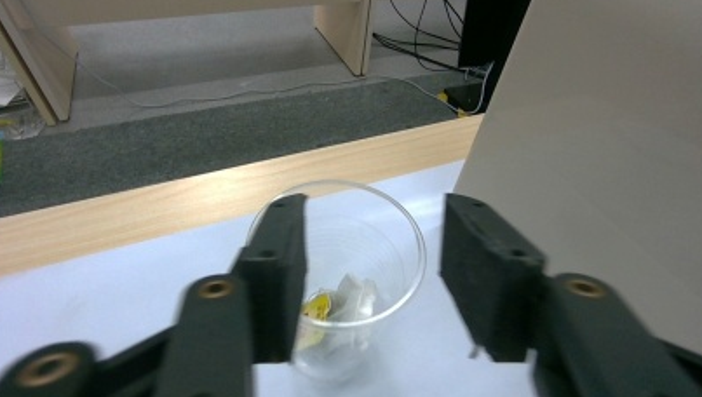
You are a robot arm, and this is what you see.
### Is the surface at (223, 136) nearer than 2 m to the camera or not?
yes

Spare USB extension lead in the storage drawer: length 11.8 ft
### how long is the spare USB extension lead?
The spare USB extension lead is 11.8 ft long.

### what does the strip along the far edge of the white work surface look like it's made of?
It looks like light-colored wood or a wood-effect laminate.

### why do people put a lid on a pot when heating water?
A lid traps heat and steam, so the water boils faster and uses less energy.

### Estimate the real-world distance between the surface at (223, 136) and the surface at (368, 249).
approx 1.26 m

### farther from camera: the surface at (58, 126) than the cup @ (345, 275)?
yes

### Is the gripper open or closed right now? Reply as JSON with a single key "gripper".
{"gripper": "open"}

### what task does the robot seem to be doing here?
It seems to be lining up to grasp the clear cup, or dropping something into it.

